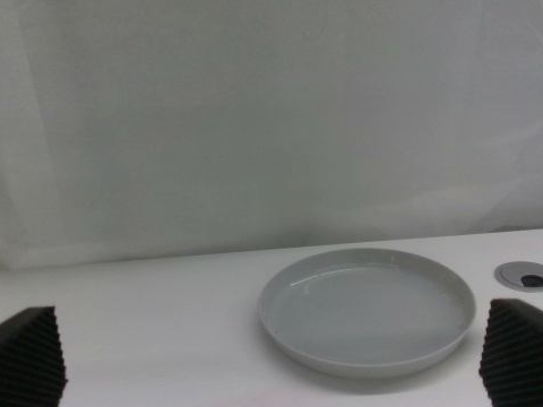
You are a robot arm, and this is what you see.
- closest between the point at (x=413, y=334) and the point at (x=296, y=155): point at (x=413, y=334)
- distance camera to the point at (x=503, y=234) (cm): 59.9
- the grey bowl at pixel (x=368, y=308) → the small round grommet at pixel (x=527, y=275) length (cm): 16.5
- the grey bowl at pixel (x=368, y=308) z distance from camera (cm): 47.1
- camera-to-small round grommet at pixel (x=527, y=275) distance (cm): 50.4
